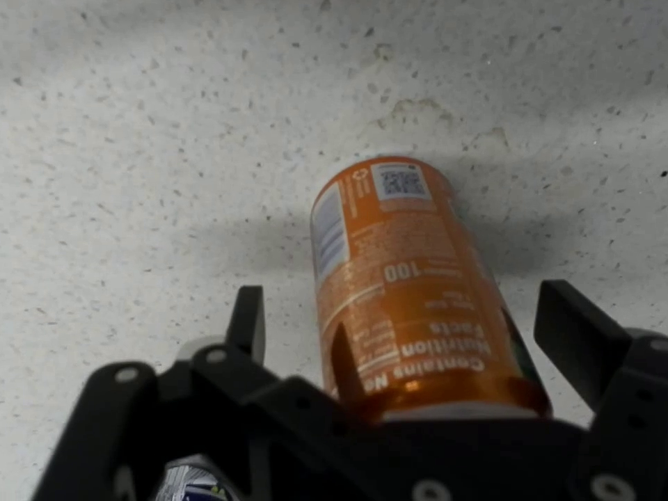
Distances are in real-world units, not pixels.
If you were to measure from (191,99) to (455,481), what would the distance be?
0.439 ft

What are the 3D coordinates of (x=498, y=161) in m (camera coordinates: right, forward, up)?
(0.059, 0.188, 0.032)

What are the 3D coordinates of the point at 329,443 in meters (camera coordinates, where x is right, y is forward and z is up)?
(-0.001, 0.082, -0.031)

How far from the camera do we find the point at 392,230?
0.498 feet

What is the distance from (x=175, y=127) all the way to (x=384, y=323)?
0.311 ft

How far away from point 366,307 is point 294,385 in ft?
0.145

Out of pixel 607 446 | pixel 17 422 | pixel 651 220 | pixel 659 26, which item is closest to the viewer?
pixel 607 446

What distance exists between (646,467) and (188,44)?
14.7cm

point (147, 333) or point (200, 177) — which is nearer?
point (200, 177)

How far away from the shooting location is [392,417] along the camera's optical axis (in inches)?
4.59

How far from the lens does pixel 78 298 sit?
0.213 m

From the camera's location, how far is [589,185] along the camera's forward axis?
199 mm

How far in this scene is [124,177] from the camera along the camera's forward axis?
17.6 centimetres

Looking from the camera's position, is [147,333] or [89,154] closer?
[89,154]

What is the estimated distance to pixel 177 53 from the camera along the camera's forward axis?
150 millimetres

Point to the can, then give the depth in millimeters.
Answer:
[404, 272], 140 millimeters

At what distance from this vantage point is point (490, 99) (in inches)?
6.73

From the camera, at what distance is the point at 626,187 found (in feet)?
0.660
